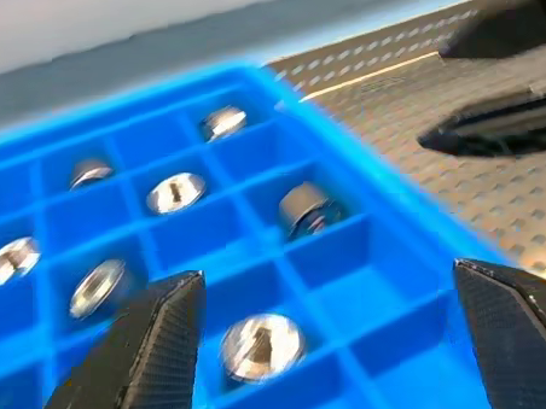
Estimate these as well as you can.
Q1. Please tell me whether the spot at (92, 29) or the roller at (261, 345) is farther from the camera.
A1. spot at (92, 29)

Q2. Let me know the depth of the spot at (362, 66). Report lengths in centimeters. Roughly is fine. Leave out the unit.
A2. 44

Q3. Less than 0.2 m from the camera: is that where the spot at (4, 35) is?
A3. No

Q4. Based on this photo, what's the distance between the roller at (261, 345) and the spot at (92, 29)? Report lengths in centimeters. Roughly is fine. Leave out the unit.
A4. 49

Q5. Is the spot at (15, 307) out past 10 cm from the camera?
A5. Yes

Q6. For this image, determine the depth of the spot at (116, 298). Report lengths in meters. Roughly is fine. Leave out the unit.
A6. 0.22

